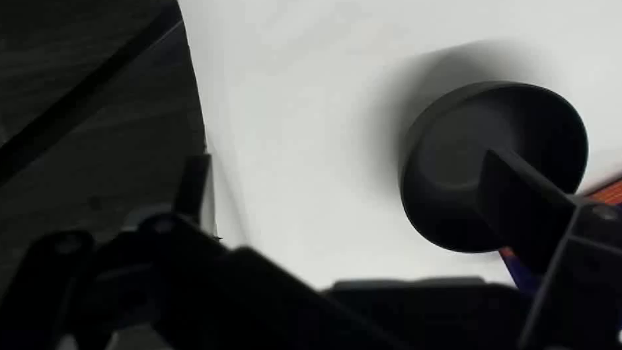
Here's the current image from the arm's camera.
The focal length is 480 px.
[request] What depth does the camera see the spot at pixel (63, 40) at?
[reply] 1142 mm.
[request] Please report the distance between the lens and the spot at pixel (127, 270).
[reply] 100 mm.
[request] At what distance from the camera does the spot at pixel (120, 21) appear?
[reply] 1138 mm.
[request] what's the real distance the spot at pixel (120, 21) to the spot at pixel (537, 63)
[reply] 985 mm.
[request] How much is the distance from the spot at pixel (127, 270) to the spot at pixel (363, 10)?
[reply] 393 mm.
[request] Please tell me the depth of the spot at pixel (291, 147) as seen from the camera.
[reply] 482 mm.
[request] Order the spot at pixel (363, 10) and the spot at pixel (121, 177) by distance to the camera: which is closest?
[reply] The spot at pixel (363, 10).
